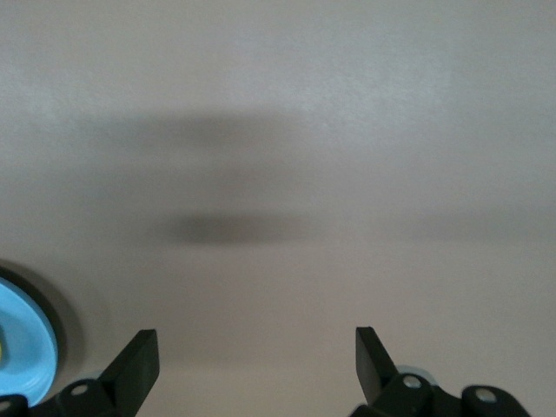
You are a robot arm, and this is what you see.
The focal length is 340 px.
Right now, the blue plate at [28, 339] is 14.4 inches from the gripper tips.
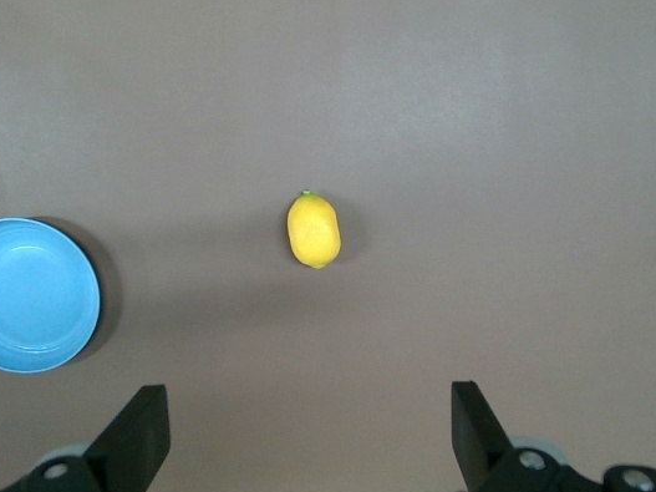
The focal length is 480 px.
Right now, the lemon at [313, 229] is 15.4 inches from the gripper tips.
